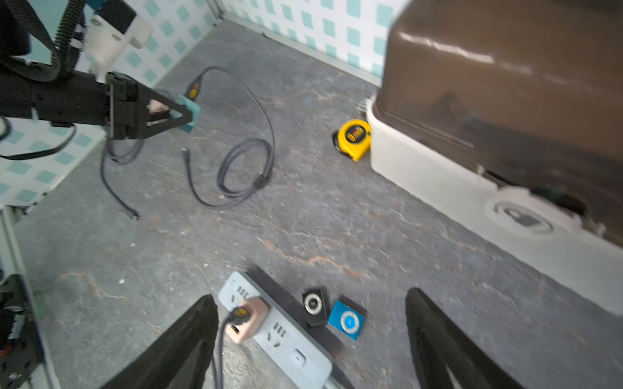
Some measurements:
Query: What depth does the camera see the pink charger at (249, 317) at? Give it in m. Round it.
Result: 0.25
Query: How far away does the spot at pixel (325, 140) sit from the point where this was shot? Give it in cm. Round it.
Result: 40
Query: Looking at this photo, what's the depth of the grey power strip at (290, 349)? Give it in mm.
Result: 272
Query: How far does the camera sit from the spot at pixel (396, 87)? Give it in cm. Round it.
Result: 19
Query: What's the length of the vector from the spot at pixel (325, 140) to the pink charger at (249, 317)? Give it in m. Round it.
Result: 0.28
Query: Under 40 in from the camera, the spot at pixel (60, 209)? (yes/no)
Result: Yes
